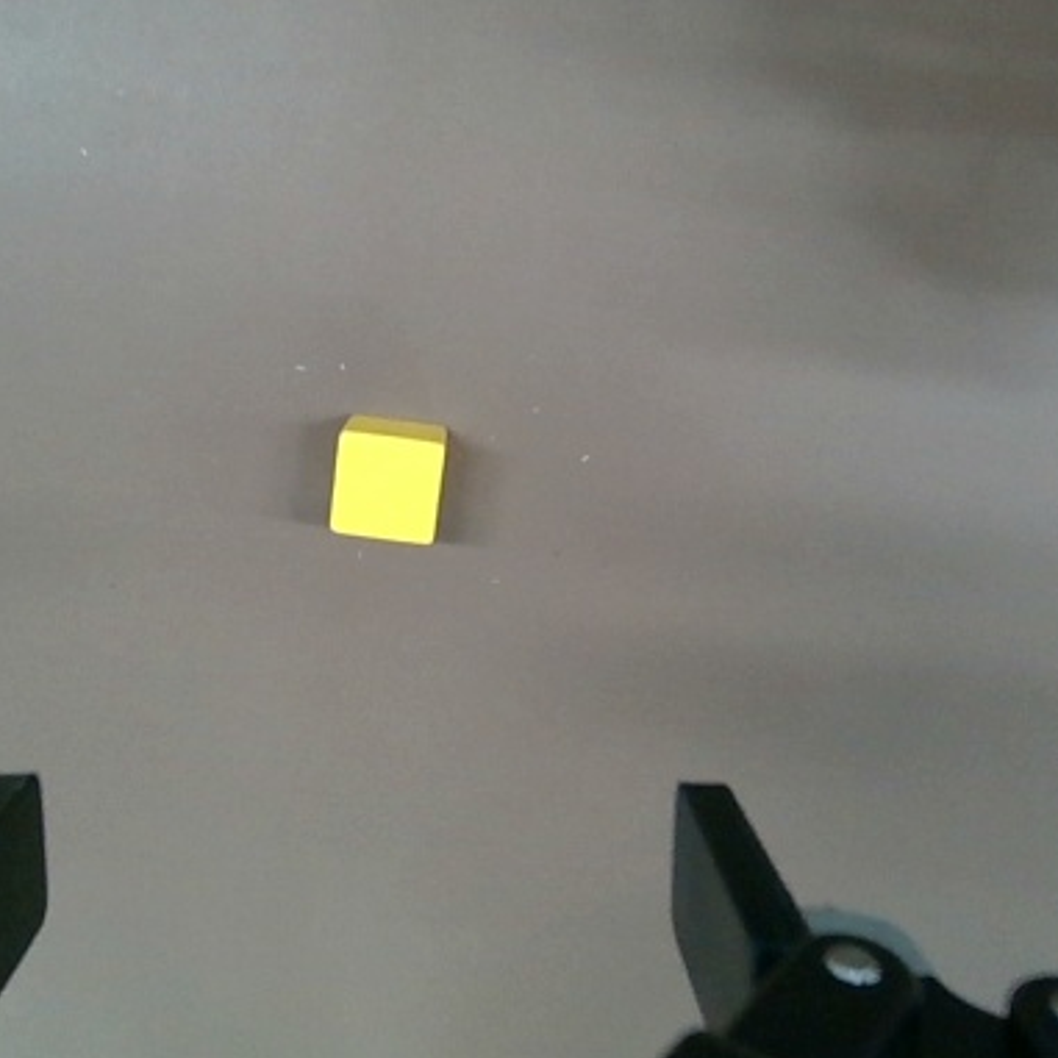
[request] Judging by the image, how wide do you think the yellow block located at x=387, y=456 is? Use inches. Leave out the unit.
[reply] 1.9
